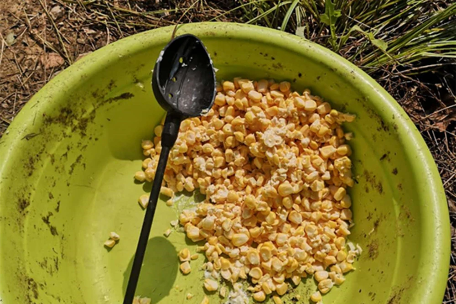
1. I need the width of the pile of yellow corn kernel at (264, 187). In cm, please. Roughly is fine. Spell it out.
twenty centimetres
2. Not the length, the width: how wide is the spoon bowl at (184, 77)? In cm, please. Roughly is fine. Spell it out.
six centimetres
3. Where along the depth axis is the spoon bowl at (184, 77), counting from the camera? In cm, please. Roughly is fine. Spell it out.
seventy-three centimetres
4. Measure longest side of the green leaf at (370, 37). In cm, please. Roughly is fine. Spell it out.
five centimetres
